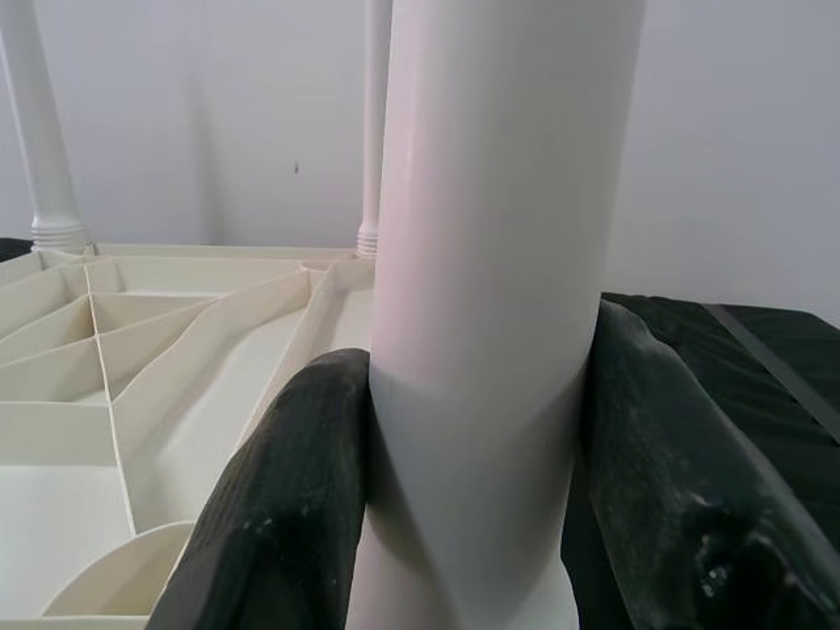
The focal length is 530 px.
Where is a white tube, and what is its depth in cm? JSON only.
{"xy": [508, 92], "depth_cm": 6.5}
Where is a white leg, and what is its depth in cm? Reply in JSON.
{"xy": [57, 226], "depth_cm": 52.6}
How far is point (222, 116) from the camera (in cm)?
67.7
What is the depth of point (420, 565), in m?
0.081
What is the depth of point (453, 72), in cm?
6.6
